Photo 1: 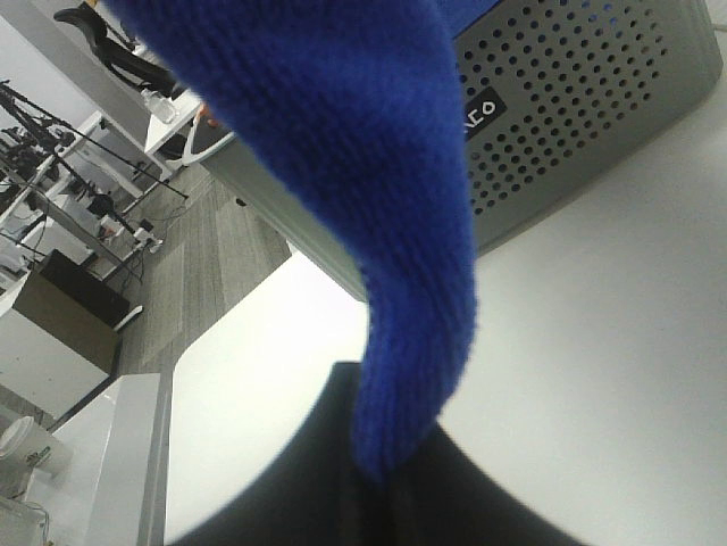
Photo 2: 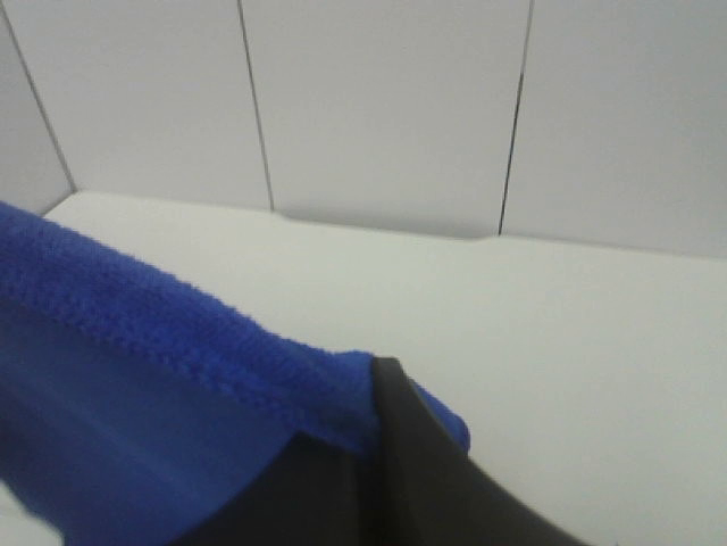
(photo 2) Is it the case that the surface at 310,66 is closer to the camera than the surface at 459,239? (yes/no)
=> Yes.
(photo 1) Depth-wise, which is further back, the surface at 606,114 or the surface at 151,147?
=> The surface at 151,147.
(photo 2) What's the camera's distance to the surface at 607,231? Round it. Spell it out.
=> Seventy-eight centimetres.
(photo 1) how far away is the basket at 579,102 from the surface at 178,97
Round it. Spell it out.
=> One hundred ninety-one centimetres.
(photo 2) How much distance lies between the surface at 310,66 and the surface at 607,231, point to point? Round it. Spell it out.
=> Forty-five centimetres.
